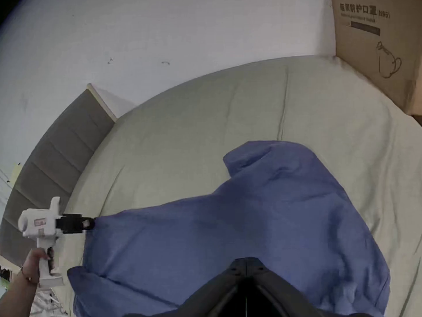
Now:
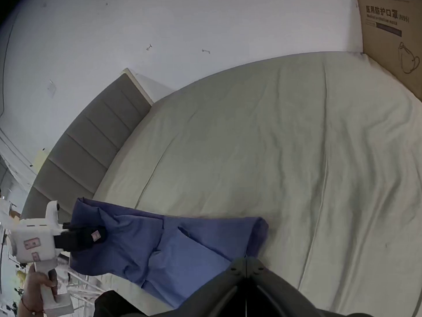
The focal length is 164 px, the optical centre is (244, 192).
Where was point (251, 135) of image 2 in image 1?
[190, 168]
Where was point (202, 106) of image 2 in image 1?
[153, 127]
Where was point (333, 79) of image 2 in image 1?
[296, 87]
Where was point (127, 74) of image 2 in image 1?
[90, 90]
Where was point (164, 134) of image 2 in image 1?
[116, 161]
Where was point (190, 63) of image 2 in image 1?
[150, 76]
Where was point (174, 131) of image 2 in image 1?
[125, 158]
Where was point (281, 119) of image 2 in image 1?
[225, 145]
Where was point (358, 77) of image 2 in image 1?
[327, 82]
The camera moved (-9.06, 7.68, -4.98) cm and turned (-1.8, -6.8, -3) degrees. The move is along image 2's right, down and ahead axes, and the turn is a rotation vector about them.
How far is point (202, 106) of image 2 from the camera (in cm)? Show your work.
Same point in image 1: (153, 127)
Lens distortion: too large to triangulate
Depth by eye ≈ 61.0 cm
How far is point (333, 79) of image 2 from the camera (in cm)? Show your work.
Same point in image 1: (296, 87)
Lens distortion: too large to triangulate
Depth by eye ≈ 43.9 cm
